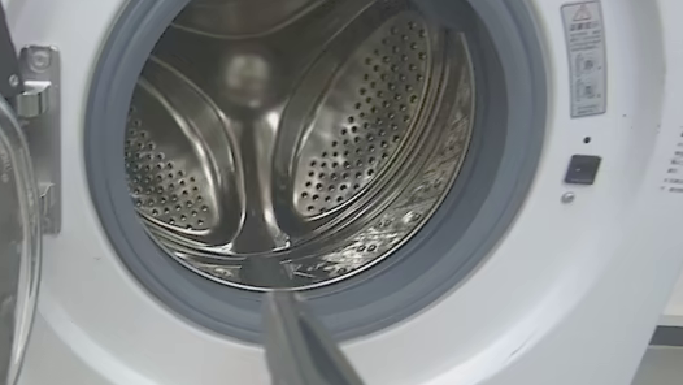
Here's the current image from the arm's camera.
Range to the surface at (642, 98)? 54.8 centimetres
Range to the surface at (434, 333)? 58.6 centimetres
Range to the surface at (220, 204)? 89.7 centimetres
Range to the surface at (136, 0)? 44.2 centimetres
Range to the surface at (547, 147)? 55.5 centimetres
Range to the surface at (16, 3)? 41.2 centimetres
